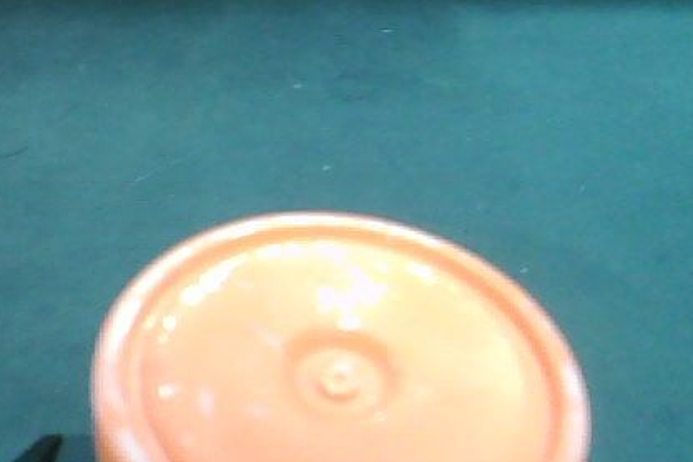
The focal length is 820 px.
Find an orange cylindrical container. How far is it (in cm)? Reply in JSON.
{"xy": [343, 412], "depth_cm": 8.3}
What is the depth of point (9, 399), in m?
0.472
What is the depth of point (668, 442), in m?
0.452
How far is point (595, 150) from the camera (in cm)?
64.6
